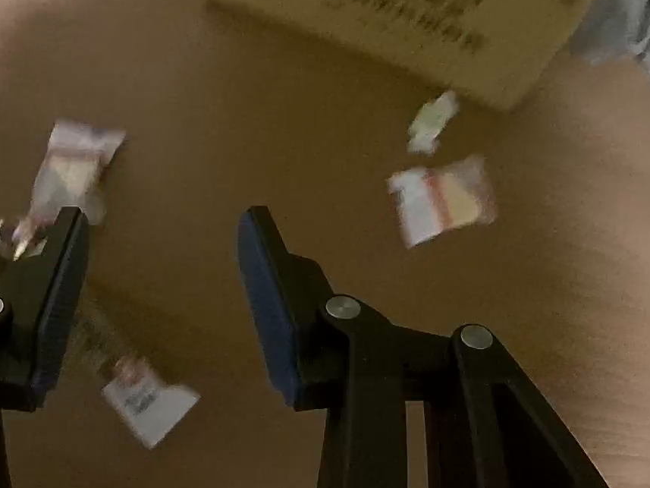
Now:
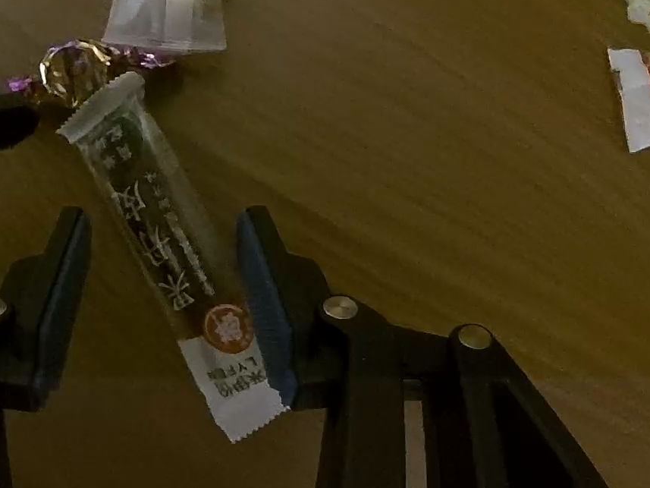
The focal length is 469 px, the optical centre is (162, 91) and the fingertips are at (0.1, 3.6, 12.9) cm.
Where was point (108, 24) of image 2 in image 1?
[31, 208]
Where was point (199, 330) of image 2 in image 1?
[113, 375]
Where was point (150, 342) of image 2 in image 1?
[81, 391]
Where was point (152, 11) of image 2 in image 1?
[57, 199]
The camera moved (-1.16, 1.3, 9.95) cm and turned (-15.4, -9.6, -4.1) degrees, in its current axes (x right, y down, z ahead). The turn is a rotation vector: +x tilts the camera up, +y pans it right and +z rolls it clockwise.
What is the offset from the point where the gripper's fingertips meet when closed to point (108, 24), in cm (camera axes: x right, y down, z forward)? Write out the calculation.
In image 1: (31, 208)
Lens distortion: too large to triangulate
Estimated depth: about 15.9 cm
Right of the camera = (x - centre x) * depth / focal length = (108 - 162) * 15.9 / 469 = -1.8 cm
Down from the camera = (y - centre y) * depth / focal length = (24 - 91) * 15.9 / 469 = -2.3 cm
Offset = (right, down, depth) - fingertips = (-1.8, -2.3, 15.9) - (0.1, 3.6, 12.9) = (-1.9, -5.9, 3.0) cm
If I closed now, would that point be between the fingertips? no
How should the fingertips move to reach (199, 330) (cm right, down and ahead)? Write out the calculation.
In image 1: (113, 375)
Lens distortion: too large to triangulate
Estimated depth: about 11.0 cm
Right of the camera: about 1.0 cm
Down from the camera: about 6.2 cm
Offset = (right, down, depth) - fingertips = (1.0, 6.2, 11.0) - (0.1, 3.6, 12.9) = (0.9, 2.6, -1.9) cm
If I closed now, would that point be between the fingertips? no
